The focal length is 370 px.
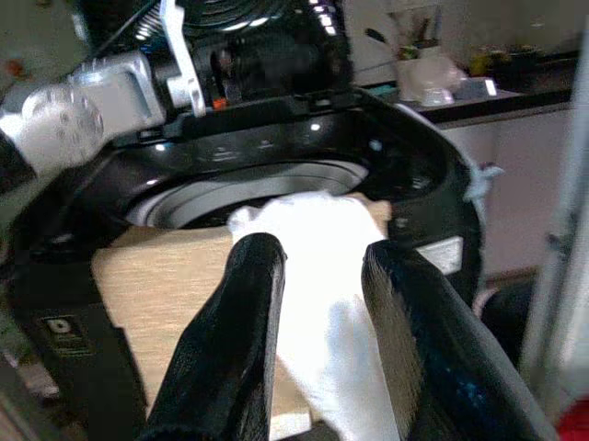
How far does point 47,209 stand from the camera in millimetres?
524

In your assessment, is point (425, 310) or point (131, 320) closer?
point (425, 310)

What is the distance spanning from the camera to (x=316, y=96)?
761mm

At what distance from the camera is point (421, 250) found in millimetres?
455

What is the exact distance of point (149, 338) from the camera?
1.491 feet

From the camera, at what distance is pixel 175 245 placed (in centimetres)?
42.4

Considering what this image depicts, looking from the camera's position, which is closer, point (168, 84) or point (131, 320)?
point (168, 84)

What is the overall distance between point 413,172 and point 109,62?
0.374m

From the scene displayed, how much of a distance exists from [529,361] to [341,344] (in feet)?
1.036

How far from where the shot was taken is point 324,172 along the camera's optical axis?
2.792 feet

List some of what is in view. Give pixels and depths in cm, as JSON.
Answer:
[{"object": "small label", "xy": [437, 254], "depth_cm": 46.2}, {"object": "black washing machine", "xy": [405, 175], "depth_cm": 50.2}]

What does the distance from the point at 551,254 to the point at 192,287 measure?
42.0cm

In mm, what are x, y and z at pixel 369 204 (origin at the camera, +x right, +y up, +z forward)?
(89, 13, 441)

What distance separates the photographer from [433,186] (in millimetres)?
455

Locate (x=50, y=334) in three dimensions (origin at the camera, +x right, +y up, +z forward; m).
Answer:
(-0.309, -0.152, 0.467)

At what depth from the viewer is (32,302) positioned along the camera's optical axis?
1.478 feet

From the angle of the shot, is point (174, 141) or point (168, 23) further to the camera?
point (174, 141)

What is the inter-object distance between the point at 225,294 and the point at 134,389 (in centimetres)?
51.3
